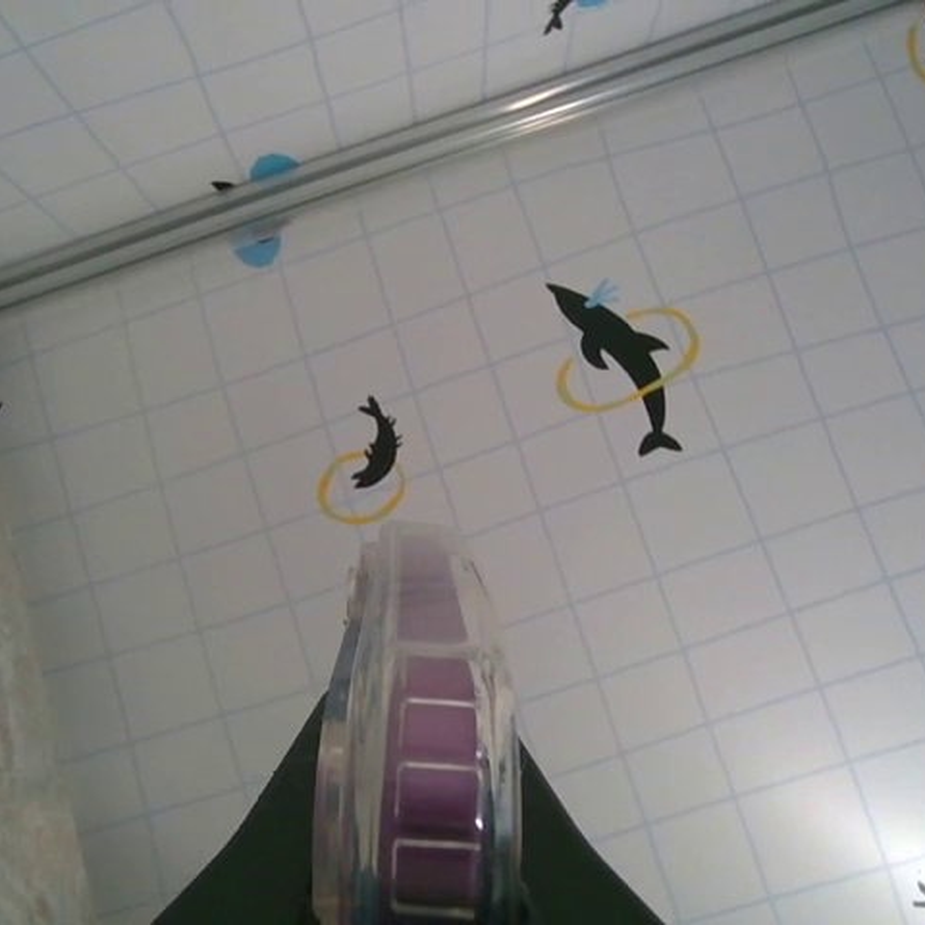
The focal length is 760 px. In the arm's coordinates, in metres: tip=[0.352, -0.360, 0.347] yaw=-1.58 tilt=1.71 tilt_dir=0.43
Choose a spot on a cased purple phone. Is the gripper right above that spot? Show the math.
Cased purple phone: pixel (426, 733)
Going straight down, the gripper lands: left of the picture
Error right in the picture ≈ -0.008 m, ignoring height (the point only appears right of the landing spot because of the viewpoint)
Error up in the picture ≈ -0.027 m
Picture right, in the arm's axes = (cos(yaw), sin(yaw)) = (cos(-1.58), sin(-1.58)) = (-0.009, -1.000)
Picture up, in the arm's axes = (-sin(yaw), cos(yaw)) = (1.000, -0.009)
Move = error right × picture right + error up × picture up = -0.008 × (-0.009, -1.000) + (-0.027) × (1.000, -0.009) = (-0.027, 0.008) m
New position = tip + move = (0.352, -0.360) + (-0.027, 0.008) = (0.325, -0.352) m
Length of the move = √((-0.027)² + 0.008²) = 0.028 m
Lined up (within 0.02 m)? 0.028 ≥ 0.02, so no
